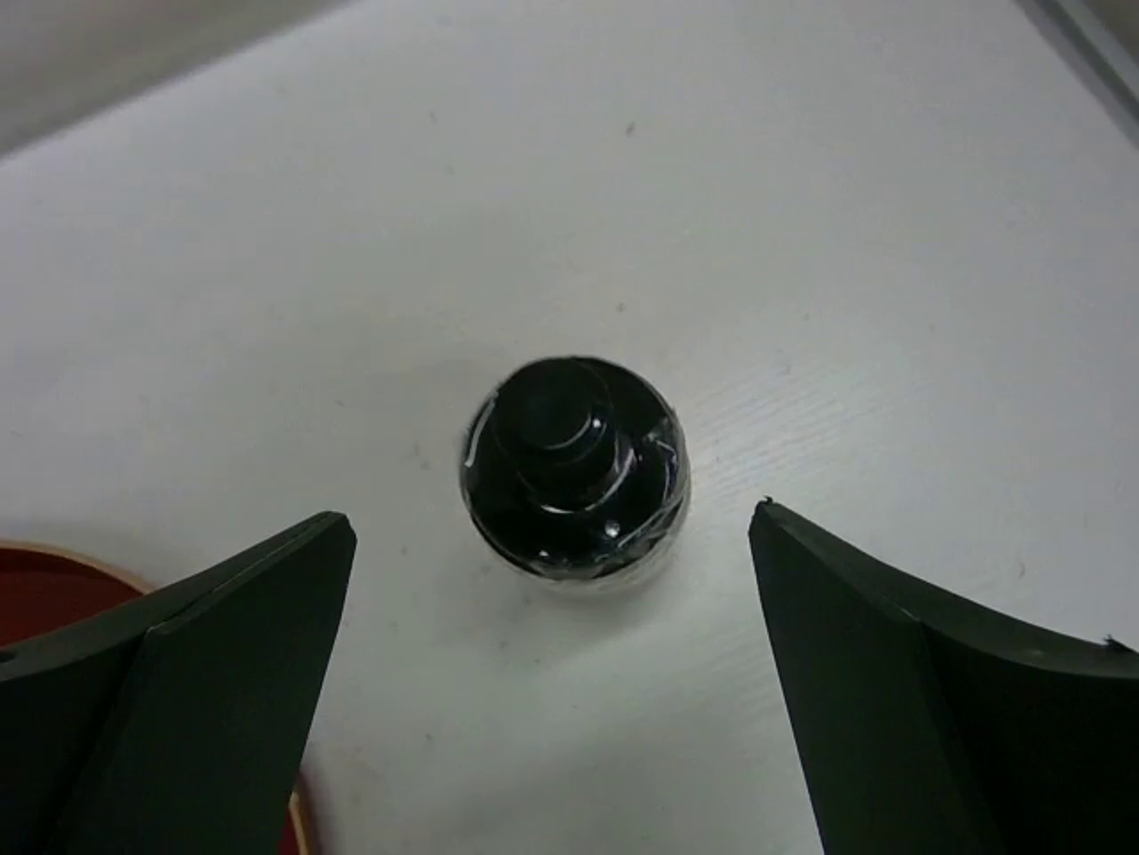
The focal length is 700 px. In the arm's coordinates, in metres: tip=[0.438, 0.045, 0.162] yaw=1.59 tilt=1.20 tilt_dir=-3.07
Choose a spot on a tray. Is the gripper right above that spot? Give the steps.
Tray: at (36, 579)
Going straight down, the gripper lands at: (565, 542)
Error right in the image ≈ -0.244 m
Error up in the image ≈ 0.009 m (measured parallel to the ground, though from here the point appears below the landing spot)
Image right, in the arm's axes = (cos(yaw), sin(yaw)) = (cos(1.59), sin(1.59)) = (-0.019, 1.000)
Image up, in the arm's axes = (-sin(yaw), cos(yaw)) = (-1.000, -0.019)
Move = error right × image right + error up × image up = -0.244 × (-0.019, 1.000) + 0.009 × (-1.000, -0.019) = (-0.004, -0.244) m
Goal = tip + move = (0.438, 0.045) + (-0.004, -0.244) = (0.434, -0.199) m
Distance to move = √((-0.004)² + (-0.244)²) = 0.244 m
Lined up (within 0.02 m)? 0.244 ≥ 0.02, so no
